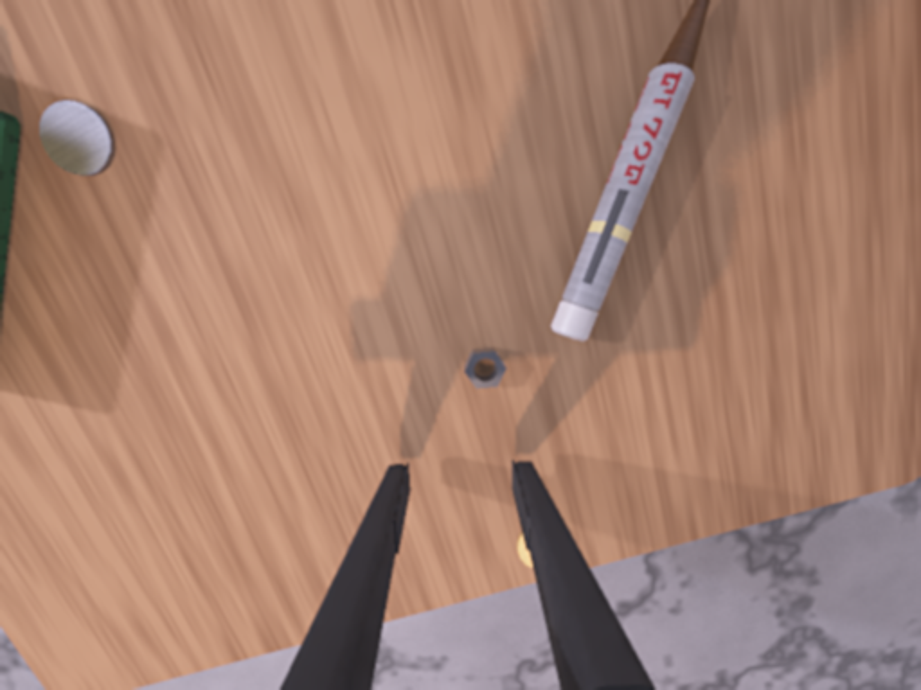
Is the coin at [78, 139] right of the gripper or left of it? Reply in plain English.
Left, that's it.
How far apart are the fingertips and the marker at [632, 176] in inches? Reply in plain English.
I estimate 4.4 inches.
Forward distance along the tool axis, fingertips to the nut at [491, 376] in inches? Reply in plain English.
Around 0.4 inches to go.
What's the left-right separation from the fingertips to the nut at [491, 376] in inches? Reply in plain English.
Best guess: 0.4 inches right.
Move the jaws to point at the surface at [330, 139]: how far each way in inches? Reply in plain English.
Approximately 1.6 inches left and 4.4 inches up.
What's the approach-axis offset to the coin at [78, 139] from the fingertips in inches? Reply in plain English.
0.5 inches forward.
